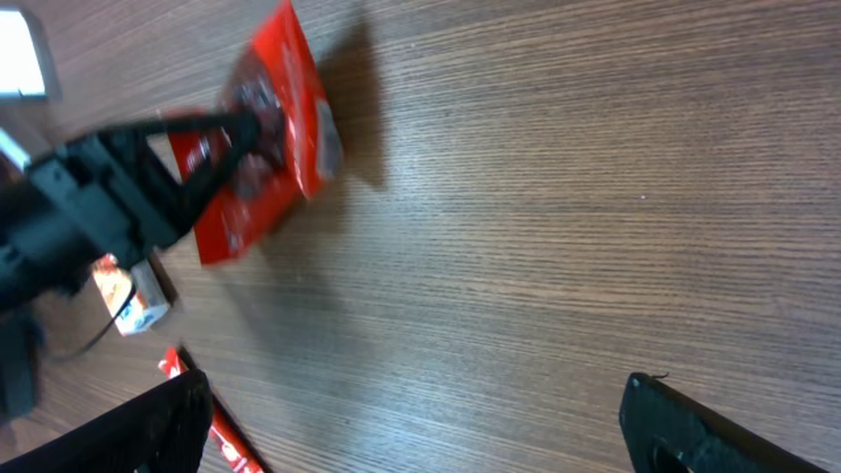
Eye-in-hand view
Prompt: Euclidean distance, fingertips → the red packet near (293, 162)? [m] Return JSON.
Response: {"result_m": 0.18}

